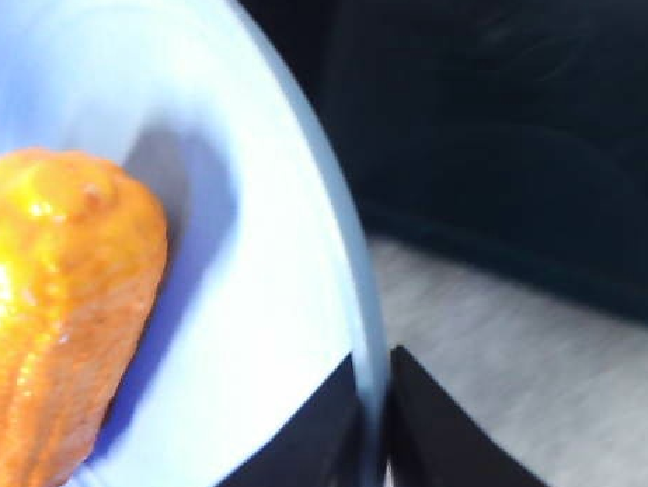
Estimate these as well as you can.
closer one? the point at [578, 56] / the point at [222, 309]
point at [222, 309]
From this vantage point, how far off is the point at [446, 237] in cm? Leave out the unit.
22.1
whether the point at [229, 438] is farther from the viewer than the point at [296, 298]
Yes.
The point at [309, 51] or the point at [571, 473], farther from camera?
point at [309, 51]
